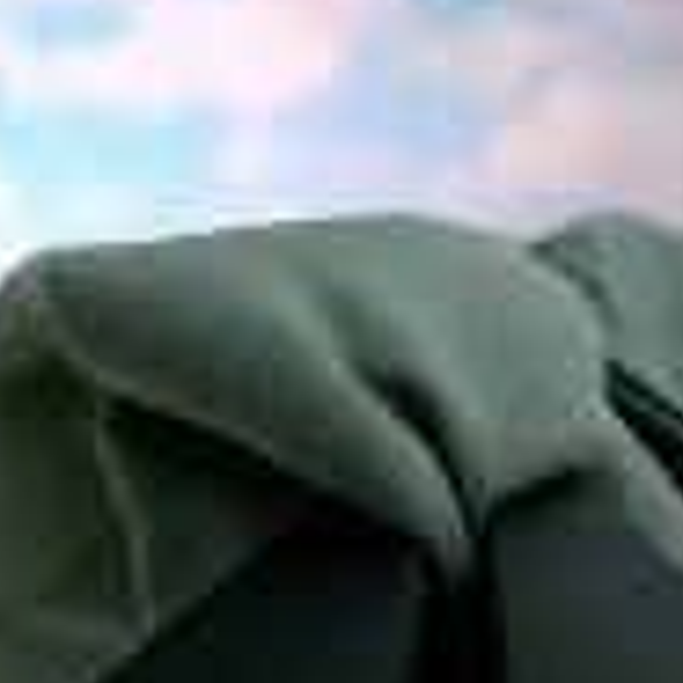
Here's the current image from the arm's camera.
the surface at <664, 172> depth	36.1 inches
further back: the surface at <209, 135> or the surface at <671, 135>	the surface at <671, 135>
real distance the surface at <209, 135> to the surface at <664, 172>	10.5 inches
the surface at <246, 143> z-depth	30.9 inches
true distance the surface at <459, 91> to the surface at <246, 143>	5.4 inches
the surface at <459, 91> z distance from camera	34.2 inches
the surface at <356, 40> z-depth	33.5 inches
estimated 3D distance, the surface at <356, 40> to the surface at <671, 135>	7.6 inches
